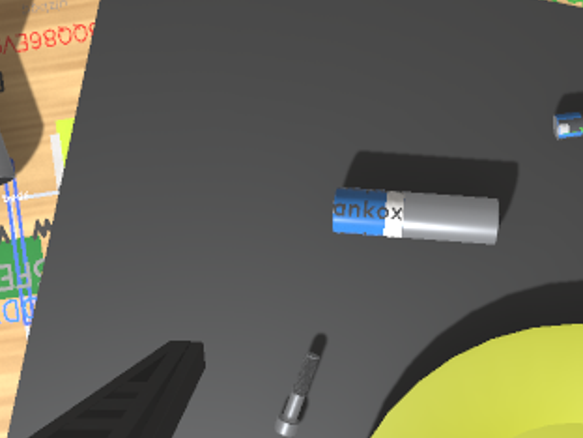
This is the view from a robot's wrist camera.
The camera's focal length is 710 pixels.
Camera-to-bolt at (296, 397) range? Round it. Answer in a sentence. The depth of the bolt at (296, 397) is 0.30 m.
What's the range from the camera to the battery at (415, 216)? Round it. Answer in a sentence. From the viewpoint of this photo, the battery at (415, 216) is 0.27 m away.
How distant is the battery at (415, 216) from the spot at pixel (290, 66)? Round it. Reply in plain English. Straight-line distance, the spot at pixel (290, 66) to the battery at (415, 216): 0.08 m.
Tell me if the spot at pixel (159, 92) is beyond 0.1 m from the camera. Yes.
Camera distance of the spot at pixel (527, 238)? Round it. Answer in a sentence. From where the picture was taken, the spot at pixel (527, 238) is about 0.29 m away.
